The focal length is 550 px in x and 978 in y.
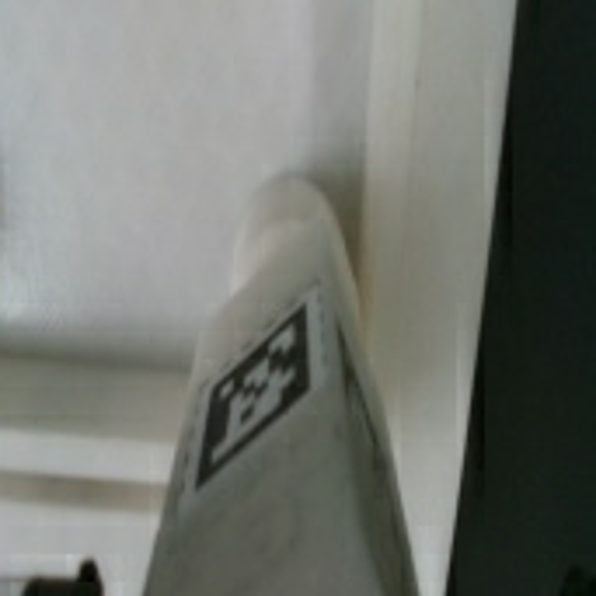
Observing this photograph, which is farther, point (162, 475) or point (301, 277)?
point (162, 475)

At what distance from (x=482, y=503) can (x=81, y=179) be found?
13.4 cm

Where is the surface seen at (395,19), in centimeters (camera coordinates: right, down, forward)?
(2.2, -3.5, 12.3)

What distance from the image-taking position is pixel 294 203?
14.5cm

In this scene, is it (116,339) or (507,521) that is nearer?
(116,339)

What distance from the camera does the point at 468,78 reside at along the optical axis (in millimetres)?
125

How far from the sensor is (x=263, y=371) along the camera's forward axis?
0.313 feet

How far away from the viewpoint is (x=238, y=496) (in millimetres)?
78

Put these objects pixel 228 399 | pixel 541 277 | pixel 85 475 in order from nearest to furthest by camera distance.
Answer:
pixel 228 399 → pixel 85 475 → pixel 541 277

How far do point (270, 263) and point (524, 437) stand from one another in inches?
3.83

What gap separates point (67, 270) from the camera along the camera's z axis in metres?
0.15

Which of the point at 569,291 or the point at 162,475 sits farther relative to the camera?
the point at 569,291

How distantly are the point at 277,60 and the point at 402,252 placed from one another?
45mm

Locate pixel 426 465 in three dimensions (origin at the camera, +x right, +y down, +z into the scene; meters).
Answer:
(0.034, 0.025, 0.144)

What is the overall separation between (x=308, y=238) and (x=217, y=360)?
0.084 feet

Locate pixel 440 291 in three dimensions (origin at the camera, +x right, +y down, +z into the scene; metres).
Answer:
(0.035, -0.001, 0.135)

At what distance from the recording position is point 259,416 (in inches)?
3.43

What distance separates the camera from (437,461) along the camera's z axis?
144 mm

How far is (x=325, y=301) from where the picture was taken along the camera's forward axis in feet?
0.32

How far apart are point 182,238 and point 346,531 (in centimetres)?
10.1

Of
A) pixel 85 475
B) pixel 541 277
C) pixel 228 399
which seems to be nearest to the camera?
pixel 228 399

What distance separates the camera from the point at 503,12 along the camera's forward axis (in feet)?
0.40

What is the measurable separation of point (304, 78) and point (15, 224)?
0.270ft
